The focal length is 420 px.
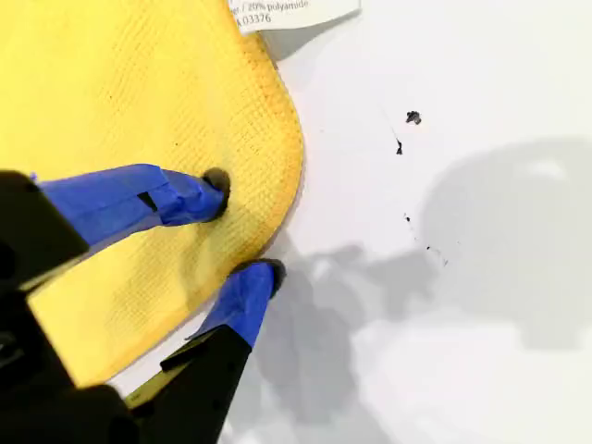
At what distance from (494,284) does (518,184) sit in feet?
0.108

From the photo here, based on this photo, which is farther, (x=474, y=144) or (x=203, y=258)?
(x=203, y=258)

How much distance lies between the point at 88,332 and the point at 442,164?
0.195m

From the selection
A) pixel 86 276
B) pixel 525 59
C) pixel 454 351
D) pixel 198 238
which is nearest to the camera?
pixel 525 59

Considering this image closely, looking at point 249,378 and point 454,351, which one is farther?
point 249,378

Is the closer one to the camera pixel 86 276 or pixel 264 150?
pixel 264 150

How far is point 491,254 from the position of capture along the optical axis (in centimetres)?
13.2

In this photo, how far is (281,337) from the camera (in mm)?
176

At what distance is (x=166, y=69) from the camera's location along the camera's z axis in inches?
6.42

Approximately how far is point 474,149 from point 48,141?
0.191 m

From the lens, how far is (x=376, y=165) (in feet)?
0.462

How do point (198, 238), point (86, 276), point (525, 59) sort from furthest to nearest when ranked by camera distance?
point (86, 276)
point (198, 238)
point (525, 59)

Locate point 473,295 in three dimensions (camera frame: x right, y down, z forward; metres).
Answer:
(0.057, 0.024, 0.138)

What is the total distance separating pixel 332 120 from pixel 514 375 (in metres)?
0.104

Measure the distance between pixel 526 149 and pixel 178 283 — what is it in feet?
0.478

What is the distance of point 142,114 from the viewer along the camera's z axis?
0.175 meters

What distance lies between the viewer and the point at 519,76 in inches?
4.61

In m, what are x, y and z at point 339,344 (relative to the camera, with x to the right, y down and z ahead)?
(0.016, 0.049, 0.166)

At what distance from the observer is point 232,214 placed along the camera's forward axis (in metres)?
0.161

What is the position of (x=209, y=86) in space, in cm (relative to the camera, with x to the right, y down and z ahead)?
(-3.3, -4.9, 15.3)

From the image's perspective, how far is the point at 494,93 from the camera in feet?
0.396

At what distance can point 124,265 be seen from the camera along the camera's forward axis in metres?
0.196

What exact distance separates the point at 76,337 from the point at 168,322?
0.066m
